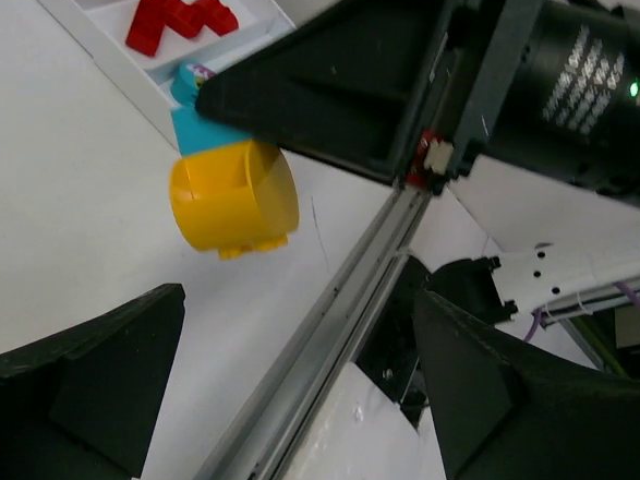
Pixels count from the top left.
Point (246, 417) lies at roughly 0.383 meters from the camera.
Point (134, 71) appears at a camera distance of 0.409 meters.
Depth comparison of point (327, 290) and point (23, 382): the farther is point (327, 290).
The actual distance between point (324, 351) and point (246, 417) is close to 0.120 meters.
